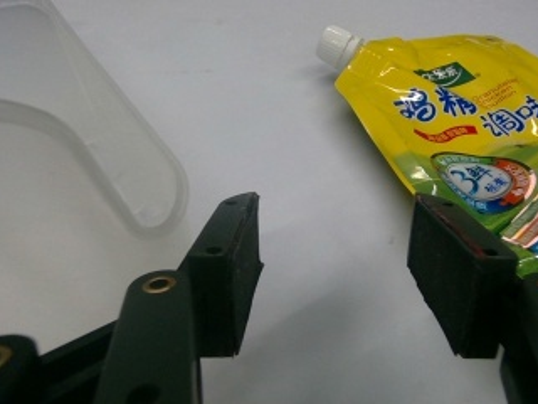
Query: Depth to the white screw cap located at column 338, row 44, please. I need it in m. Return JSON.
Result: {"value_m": 0.200}
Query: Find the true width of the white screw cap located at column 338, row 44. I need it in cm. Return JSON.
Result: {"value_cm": 2.0}
